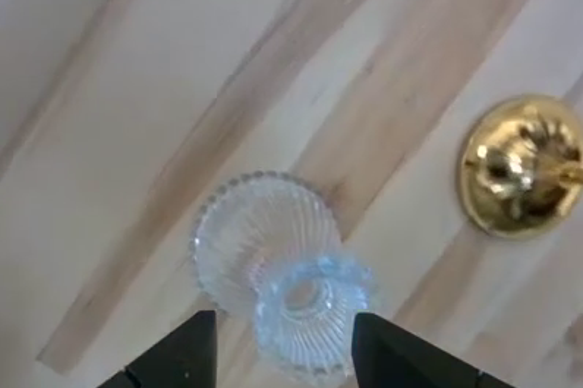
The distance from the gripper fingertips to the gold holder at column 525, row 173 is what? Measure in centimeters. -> 15.9 cm.
